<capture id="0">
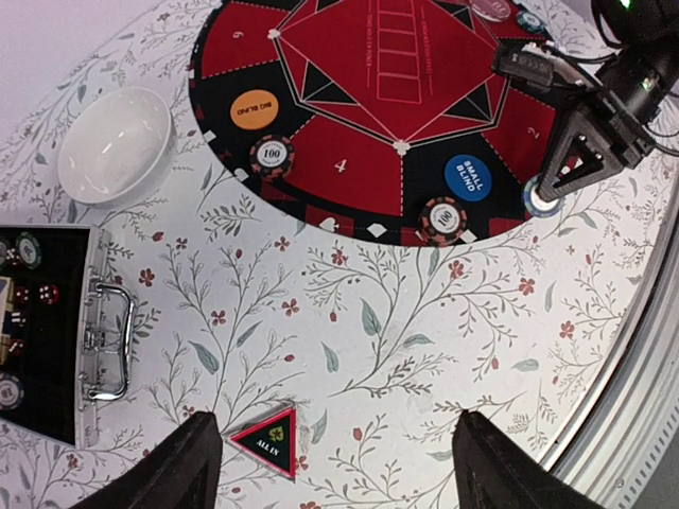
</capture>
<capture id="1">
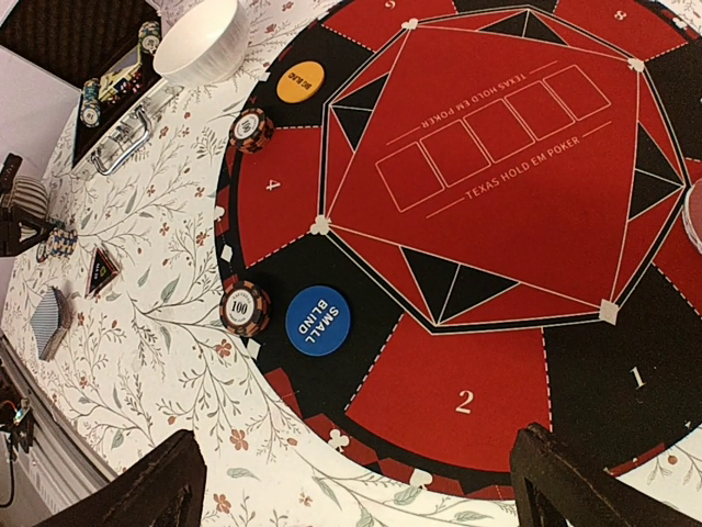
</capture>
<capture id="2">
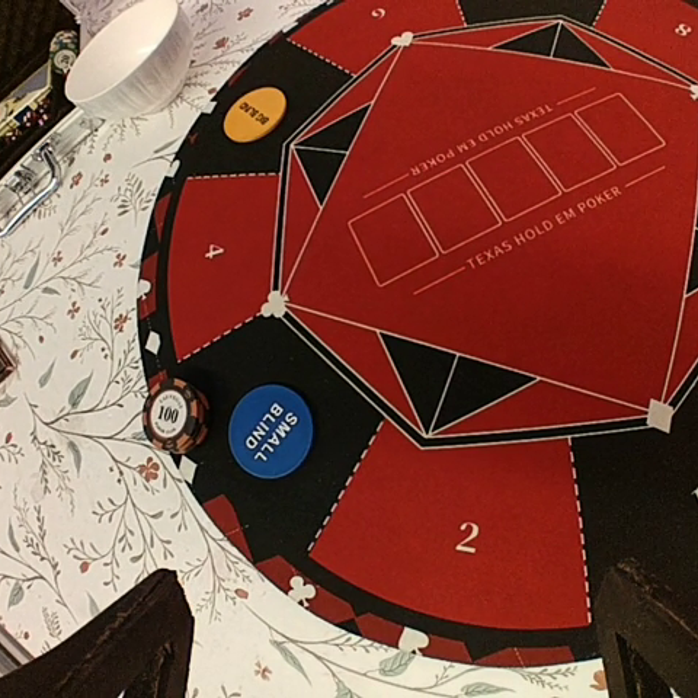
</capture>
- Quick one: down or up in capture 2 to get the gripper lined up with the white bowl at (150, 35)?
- up
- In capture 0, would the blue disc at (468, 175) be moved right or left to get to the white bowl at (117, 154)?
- left
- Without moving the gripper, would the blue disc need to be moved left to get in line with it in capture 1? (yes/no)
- no
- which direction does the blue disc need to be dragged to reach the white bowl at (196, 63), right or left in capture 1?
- left
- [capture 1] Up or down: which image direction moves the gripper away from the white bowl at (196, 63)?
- down
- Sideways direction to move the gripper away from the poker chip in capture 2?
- right
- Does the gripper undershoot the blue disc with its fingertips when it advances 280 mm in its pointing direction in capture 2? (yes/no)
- no
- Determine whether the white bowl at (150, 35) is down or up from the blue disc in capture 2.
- up
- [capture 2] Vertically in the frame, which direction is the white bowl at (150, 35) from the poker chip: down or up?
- up
